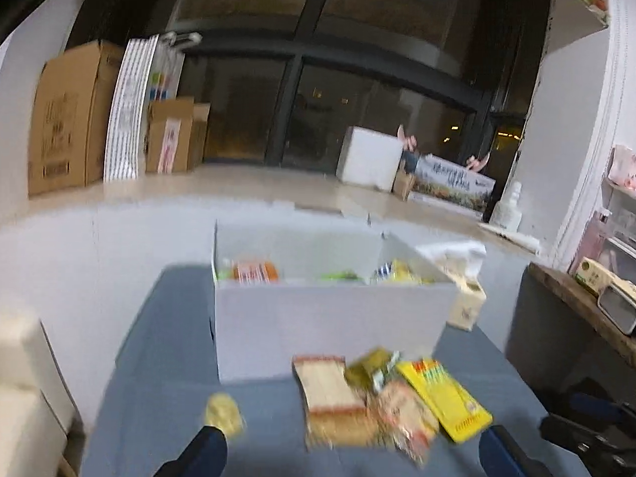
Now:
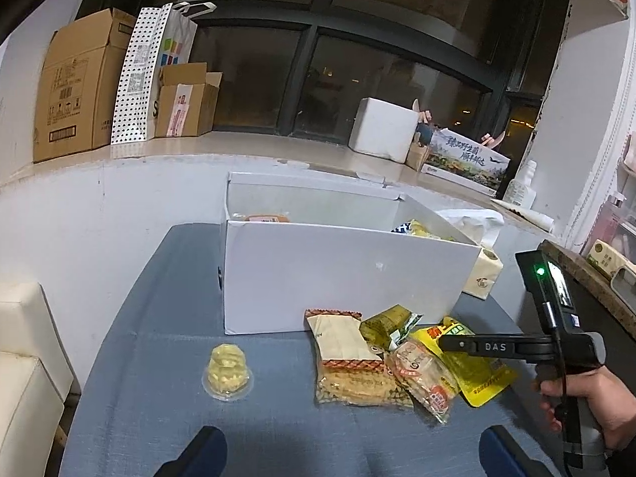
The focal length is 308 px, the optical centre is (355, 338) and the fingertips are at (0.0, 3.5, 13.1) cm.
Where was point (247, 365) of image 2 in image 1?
[240, 414]
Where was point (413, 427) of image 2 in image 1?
[395, 465]
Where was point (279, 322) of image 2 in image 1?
[268, 365]
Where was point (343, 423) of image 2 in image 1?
[330, 462]
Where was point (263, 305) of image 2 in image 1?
[253, 355]
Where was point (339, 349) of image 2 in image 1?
[324, 396]
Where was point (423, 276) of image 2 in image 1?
[404, 319]
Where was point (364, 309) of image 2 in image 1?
[347, 353]
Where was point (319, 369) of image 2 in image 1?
[307, 414]
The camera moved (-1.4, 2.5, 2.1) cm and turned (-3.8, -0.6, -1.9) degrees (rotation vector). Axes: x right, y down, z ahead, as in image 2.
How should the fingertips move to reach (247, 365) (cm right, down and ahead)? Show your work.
Same point in image 1: (240, 414)
Lens distortion: too large to triangulate
Depth ≈ 26.9 cm
Right of the camera ≈ -9.9 cm
Down from the camera ≈ 2.4 cm
From the fingertips = (right, down, depth) - fingertips = (-9.9, 2.4, 26.9) - (0.0, 3.5, 13.1) = (-9.9, -1.1, 13.8) cm
Between the fingers? no
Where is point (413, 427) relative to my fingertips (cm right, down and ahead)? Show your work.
Same point in image 1: (395, 465)
Lens distortion: small
Without the rotation = (395, 465) rotated by (3.8, 0.6, 1.9) degrees = (393, 443)
Disparity in x = 393 - 413 = -20 px
Pixels from centre = 393 - 355 = 38 px
Depth = (focal length · move right - pixels from centre · move ahead) / disparity = (308 · (-1.4) - 38 · 2.1) / (-20) = (-431.2 - 79.8) / (-20) = -511 / (-20) = 25.6 cm
Right of the camera ≈ 5.1 cm
Down from the camera ≈ 7.7 cm
From the fingertips = (right, down, depth) - fingertips = (5.1, 7.7, 25.6) - (0.0, 3.5, 13.1) = (5.1, 4.2, 12.5) cm
Between the fingers? no
